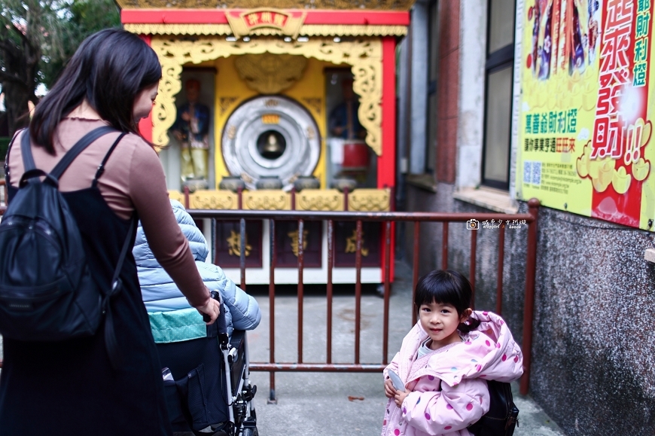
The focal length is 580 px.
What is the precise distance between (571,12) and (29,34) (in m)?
6.45

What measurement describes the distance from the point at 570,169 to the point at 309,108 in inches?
164

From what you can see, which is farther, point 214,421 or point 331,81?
point 331,81

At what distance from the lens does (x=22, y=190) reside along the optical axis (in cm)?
139

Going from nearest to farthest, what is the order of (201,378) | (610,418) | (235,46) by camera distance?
1. (201,378)
2. (610,418)
3. (235,46)

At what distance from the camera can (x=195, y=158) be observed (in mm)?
6891

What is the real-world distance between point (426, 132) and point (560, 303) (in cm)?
504

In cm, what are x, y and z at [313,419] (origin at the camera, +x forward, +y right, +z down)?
(340, -8, 119)

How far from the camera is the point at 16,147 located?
1.55 metres

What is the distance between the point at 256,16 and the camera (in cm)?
559

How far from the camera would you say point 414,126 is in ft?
26.6

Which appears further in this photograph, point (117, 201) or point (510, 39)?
point (510, 39)

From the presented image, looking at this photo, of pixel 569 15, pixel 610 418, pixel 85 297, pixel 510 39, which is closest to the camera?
pixel 85 297

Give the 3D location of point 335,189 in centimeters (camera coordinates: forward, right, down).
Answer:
(631, 9, -31)

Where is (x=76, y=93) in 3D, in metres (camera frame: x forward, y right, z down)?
(1.54, -0.67, -0.33)

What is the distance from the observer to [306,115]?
22.4 ft

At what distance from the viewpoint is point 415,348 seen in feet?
7.31

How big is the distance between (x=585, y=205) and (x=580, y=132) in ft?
1.26

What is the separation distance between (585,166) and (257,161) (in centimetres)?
441

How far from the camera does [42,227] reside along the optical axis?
1340mm

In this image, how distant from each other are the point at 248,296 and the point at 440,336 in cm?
89

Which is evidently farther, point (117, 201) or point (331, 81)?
point (331, 81)

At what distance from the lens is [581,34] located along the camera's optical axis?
303 centimetres
